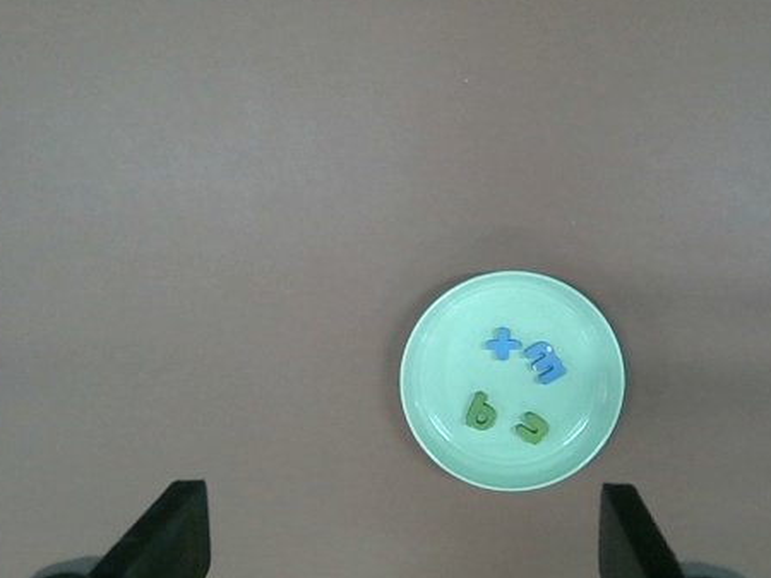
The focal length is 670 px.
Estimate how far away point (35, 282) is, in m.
0.613
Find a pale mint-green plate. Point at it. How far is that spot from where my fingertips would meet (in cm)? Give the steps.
Where the fingertips would meet: at (404, 521), depth ~ 16.4 cm
Pale mint-green plate: at (484, 441), depth ~ 61.8 cm
Ahead = object depth - fingertip depth = 61.8 - 16.4 = 45.4 cm
Right of the fingertips ~ 4.6 cm
Down from the fingertips ~ 9.8 cm
Total distance = sqrt(ahead**2 + right**2 + down**2) = sqrt(45.4**2 + 4.6**2 + 9.8**2) = 46.7 cm
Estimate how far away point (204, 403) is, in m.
0.622
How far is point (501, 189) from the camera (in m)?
0.608
